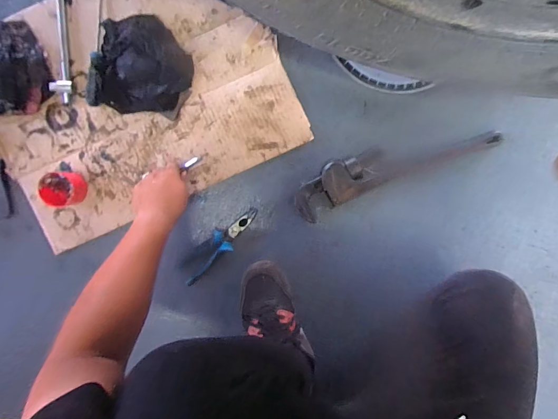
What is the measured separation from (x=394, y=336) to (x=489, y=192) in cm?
35.4

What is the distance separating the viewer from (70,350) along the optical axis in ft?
1.332

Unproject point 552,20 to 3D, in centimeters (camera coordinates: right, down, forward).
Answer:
(22.8, -15.7, 27.6)

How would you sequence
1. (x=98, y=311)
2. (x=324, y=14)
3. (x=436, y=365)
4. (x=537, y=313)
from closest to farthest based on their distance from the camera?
(x=324, y=14) < (x=98, y=311) < (x=436, y=365) < (x=537, y=313)

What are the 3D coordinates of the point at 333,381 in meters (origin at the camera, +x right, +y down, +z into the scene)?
(0.108, 0.345, 0.665)

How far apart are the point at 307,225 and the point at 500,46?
44.1 centimetres

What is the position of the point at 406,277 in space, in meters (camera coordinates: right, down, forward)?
(0.265, 0.141, 0.691)

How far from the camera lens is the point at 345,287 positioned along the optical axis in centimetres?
70.0

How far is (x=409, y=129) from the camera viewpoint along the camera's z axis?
673 mm

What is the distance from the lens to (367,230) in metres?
0.691

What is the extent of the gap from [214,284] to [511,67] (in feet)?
1.976

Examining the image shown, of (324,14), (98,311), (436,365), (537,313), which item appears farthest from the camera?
(537,313)

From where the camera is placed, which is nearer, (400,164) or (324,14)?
(324,14)

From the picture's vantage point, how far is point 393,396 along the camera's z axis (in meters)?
0.580

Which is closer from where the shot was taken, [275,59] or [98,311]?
[98,311]

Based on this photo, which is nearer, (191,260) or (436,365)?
(436,365)

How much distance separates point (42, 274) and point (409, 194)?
998 mm

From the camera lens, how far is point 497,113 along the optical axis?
0.670m

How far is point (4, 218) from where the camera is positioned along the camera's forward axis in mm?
774

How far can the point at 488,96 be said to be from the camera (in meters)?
0.667

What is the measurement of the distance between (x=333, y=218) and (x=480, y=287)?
0.281 metres

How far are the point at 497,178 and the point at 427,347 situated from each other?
372mm

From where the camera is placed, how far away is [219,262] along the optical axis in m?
0.693
